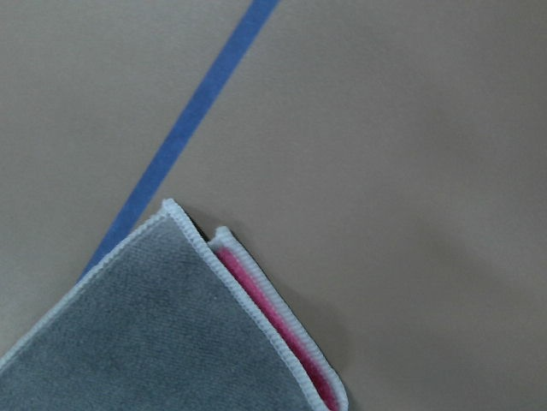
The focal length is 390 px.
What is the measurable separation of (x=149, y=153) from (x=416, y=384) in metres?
0.167

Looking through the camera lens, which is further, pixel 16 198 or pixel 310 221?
pixel 16 198

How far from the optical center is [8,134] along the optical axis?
205mm

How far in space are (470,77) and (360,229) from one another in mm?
78

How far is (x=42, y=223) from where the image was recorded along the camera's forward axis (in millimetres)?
208

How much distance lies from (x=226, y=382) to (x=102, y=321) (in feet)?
0.229

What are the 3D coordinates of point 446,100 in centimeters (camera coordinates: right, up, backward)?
(7.2, 4.3, -16.5)

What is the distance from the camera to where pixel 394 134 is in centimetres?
17.0

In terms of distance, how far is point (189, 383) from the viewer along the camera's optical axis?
197 mm

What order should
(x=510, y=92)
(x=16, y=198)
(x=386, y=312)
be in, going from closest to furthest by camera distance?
(x=510, y=92) < (x=386, y=312) < (x=16, y=198)

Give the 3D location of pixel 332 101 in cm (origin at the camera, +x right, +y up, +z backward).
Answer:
(2.6, 4.5, -17.3)

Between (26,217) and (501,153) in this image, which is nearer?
(501,153)

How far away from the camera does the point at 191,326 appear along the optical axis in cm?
19.5

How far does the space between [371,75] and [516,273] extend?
4.15 inches

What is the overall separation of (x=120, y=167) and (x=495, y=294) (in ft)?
0.603

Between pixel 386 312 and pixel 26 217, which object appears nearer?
pixel 386 312

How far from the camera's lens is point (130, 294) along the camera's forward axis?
0.196 meters

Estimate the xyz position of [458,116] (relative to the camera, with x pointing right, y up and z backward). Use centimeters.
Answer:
(7.7, 3.7, -16.5)

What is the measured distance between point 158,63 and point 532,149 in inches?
6.60

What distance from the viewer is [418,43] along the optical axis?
0.164 metres

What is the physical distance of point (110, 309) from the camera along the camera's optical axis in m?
0.198

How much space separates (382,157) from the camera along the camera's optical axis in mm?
173

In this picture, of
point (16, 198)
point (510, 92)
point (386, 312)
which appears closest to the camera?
point (510, 92)
